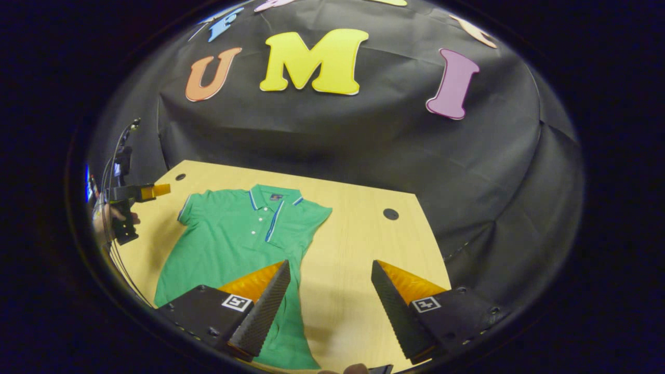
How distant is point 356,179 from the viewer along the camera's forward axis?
0.65 metres

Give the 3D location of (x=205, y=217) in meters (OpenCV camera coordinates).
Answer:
(-0.367, 0.087, 0.371)

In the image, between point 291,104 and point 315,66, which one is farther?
point 291,104

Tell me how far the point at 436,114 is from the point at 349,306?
0.64 m

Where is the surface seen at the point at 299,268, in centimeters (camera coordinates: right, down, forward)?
(-7.1, 18.4, 31.1)

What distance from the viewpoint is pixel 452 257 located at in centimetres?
67.9

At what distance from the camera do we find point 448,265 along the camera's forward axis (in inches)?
27.03

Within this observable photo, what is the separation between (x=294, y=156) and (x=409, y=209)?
18.97 inches

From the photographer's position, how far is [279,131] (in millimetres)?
546

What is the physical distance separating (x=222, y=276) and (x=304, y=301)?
18.1 centimetres

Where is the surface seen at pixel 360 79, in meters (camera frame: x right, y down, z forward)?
(0.082, -0.387, 0.397)

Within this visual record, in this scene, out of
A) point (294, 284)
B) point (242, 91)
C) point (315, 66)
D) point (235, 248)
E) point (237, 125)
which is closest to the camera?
point (294, 284)

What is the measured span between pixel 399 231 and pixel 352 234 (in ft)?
0.47

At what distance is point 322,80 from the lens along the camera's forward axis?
16.32 inches

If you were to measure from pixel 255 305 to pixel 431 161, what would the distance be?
2.137 feet

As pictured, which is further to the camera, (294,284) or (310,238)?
(310,238)

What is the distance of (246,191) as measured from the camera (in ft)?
1.63

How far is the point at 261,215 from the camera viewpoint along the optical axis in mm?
426

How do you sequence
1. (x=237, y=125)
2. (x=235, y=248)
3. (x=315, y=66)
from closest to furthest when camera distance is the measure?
(x=235, y=248) < (x=315, y=66) < (x=237, y=125)

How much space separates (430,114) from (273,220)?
0.60 m

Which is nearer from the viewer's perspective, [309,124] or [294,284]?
[294,284]

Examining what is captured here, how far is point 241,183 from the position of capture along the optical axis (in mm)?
536

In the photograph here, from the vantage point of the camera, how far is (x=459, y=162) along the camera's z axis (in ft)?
1.60
